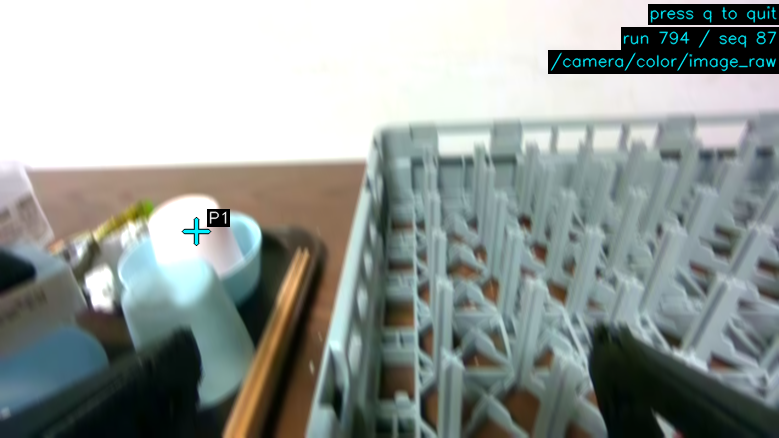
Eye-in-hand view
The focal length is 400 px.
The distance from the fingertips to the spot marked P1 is 10.4 inches.
